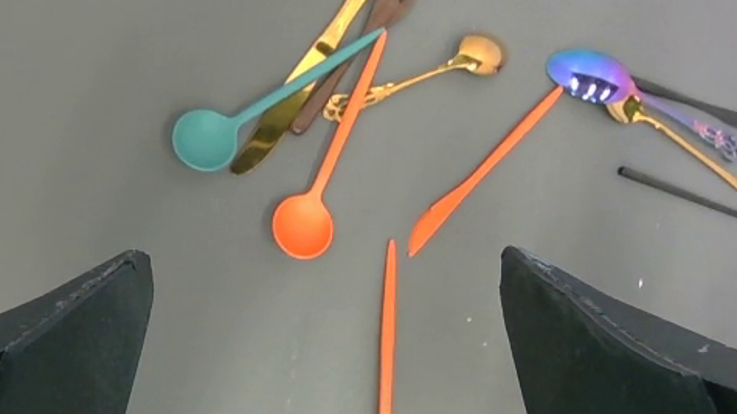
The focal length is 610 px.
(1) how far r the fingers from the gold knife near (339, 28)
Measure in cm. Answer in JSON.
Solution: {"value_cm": 32.1}
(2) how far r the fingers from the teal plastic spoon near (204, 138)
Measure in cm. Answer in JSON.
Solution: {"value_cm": 26.1}
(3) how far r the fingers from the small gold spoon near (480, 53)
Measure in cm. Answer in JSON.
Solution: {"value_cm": 35.8}
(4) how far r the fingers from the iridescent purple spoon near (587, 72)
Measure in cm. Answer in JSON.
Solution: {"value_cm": 41.1}
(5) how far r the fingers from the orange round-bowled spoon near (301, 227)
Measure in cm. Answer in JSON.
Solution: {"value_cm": 25.7}
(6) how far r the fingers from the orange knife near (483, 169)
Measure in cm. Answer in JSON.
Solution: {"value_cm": 33.1}
